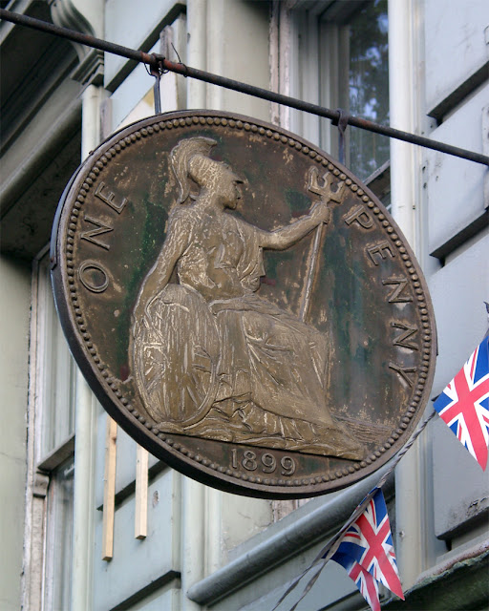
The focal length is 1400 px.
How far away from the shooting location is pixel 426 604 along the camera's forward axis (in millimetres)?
5199

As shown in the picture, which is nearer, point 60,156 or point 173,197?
point 173,197

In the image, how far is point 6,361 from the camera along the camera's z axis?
34.1 feet

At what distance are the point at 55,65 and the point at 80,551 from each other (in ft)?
12.2

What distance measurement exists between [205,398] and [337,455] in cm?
50

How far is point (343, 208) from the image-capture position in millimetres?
5262

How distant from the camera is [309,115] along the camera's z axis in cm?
775

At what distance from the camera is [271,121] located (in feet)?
25.7

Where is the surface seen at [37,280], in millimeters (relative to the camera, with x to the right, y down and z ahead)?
(-1593, -195, 10812)

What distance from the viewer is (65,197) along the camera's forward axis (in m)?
4.81

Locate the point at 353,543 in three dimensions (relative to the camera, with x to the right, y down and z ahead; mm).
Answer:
(410, 894, 5266)

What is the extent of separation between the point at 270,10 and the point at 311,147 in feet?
10.3

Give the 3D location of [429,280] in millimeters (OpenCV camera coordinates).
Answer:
(786, -108, 5965)

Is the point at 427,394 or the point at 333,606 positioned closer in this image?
the point at 427,394

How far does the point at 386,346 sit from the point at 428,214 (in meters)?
1.23

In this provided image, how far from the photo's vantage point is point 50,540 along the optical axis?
9.65m

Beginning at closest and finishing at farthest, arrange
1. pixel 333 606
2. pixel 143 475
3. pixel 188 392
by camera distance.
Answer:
pixel 188 392 → pixel 333 606 → pixel 143 475

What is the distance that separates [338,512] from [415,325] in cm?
110

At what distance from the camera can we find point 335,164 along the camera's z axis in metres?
5.30

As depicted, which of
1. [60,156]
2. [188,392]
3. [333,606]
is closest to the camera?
[188,392]

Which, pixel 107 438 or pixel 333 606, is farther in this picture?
pixel 107 438

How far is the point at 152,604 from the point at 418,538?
6.93 ft

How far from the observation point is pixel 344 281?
515 centimetres
